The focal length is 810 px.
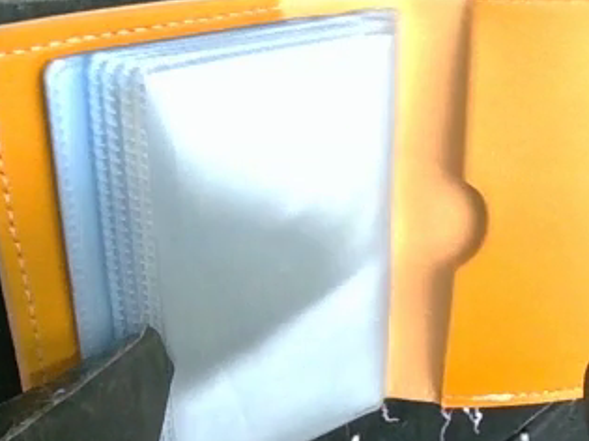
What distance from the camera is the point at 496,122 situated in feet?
0.55

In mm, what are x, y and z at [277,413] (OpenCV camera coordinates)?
(-3, 42, 174)

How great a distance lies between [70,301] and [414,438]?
120 millimetres

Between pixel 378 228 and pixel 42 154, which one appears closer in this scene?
pixel 42 154

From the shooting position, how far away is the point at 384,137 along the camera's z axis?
164mm

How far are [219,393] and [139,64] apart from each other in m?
0.07

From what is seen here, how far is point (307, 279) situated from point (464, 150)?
4.3cm

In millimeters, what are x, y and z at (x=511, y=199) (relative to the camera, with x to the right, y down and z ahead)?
(48, -5, 173)

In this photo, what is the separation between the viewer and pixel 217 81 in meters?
0.14

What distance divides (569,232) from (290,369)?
0.07 m

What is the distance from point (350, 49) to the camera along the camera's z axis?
0.498ft

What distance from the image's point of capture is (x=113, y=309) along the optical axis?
148mm

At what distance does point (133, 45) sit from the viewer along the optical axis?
0.452ft

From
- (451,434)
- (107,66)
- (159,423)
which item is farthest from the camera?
(451,434)

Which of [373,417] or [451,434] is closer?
[373,417]

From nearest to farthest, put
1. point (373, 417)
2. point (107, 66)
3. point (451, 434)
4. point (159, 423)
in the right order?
point (107, 66), point (159, 423), point (373, 417), point (451, 434)

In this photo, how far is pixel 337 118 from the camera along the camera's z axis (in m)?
0.16

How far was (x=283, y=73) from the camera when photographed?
145mm

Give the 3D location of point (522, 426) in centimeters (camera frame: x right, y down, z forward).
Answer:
(7.7, 7.0, 26.3)

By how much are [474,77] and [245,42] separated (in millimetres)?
50

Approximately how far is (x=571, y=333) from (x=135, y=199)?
0.11m

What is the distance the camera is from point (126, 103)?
0.433 ft

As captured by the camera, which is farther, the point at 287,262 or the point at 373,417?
the point at 373,417
